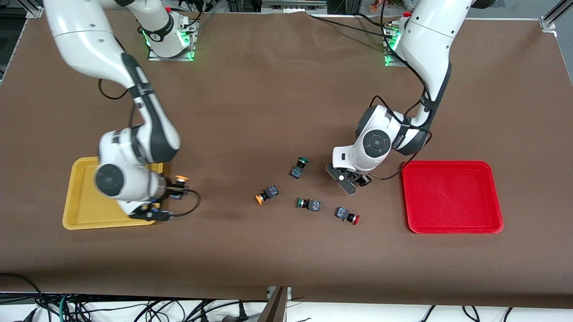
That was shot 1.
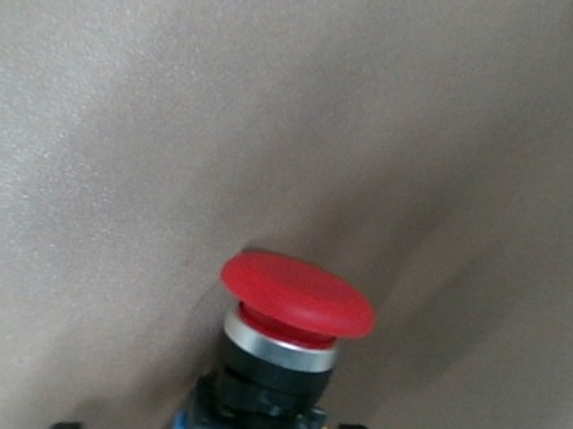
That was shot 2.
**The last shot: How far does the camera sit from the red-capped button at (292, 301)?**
The camera is 13.5 centimetres from the red-capped button at (292, 301).

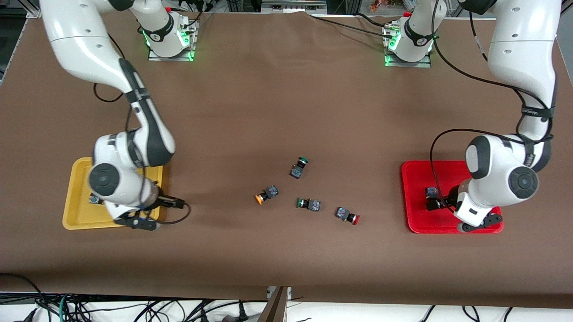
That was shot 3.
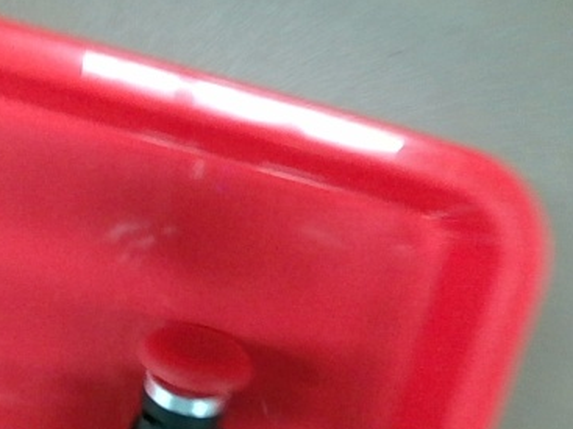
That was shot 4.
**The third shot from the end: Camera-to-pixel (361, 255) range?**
Roughly 16.7 centimetres.

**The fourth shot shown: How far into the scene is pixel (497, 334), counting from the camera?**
20.4 centimetres.

